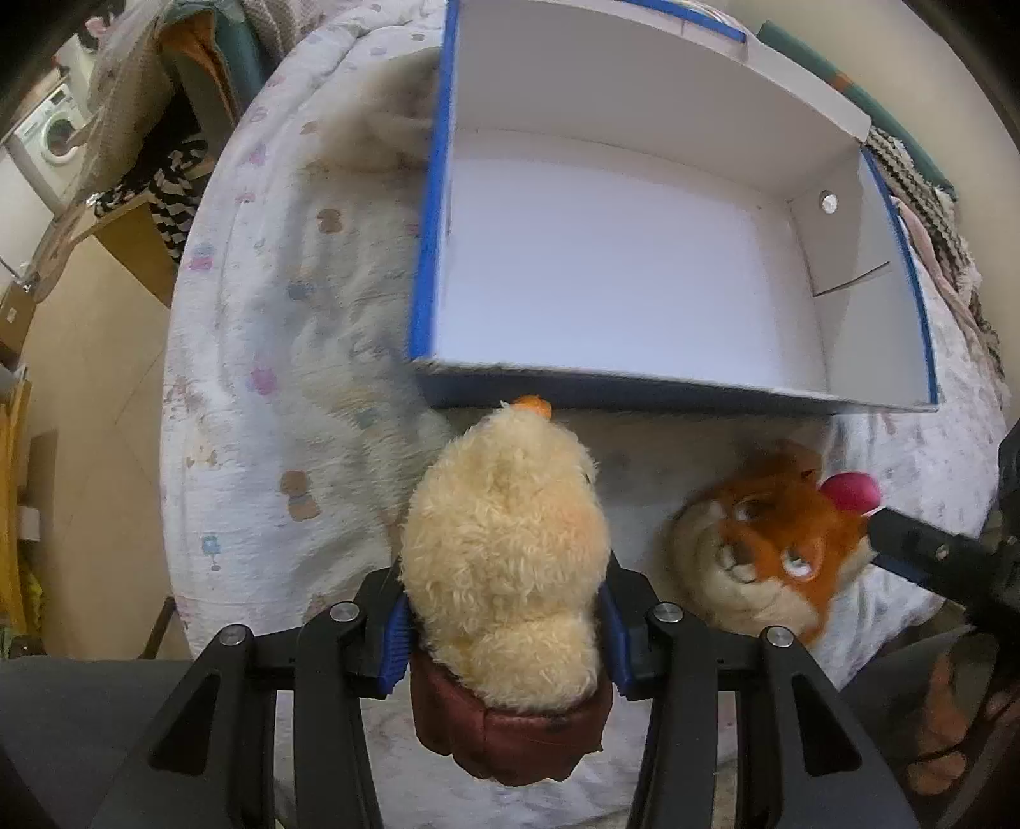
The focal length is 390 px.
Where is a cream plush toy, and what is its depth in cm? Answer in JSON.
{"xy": [504, 557], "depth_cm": 7.3}
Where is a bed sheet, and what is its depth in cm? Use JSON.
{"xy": [303, 435], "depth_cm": 19.3}
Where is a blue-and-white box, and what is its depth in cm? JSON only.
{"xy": [660, 217], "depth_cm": 24.3}
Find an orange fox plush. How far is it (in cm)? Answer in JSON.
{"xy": [763, 551], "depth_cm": 15.2}
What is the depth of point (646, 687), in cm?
6.1
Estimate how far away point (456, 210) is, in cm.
22.6
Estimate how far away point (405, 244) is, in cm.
23.4
